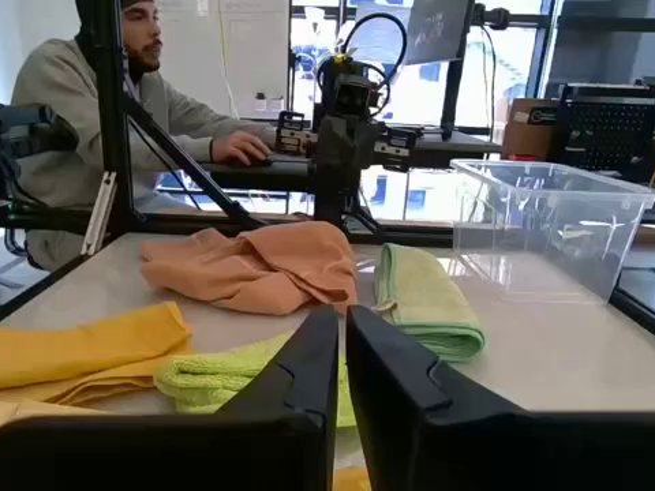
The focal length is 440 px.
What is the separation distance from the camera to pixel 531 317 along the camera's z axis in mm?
552

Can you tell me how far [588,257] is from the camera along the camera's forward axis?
568 mm

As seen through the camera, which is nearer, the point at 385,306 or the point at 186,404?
the point at 186,404

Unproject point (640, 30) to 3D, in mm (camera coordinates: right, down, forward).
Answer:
(2350, -1618, 3470)

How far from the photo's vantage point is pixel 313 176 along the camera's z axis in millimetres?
729

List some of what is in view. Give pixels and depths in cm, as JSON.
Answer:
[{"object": "person", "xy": [63, 98], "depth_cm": 93.7}]

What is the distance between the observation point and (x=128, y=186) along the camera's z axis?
2.477ft

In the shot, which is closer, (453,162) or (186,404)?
(186,404)

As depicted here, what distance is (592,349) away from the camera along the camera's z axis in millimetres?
485

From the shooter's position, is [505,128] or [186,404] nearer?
[186,404]

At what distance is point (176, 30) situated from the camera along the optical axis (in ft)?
10.012

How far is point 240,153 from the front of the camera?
40.71 inches

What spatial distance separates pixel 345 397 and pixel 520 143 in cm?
226.0

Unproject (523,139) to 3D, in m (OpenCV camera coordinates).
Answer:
(0.979, -0.531, 2.287)

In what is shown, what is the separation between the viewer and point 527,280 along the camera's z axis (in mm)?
582

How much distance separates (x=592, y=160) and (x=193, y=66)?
8.429ft

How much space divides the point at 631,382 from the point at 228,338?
0.388 m

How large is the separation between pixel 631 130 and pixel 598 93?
25.5 centimetres
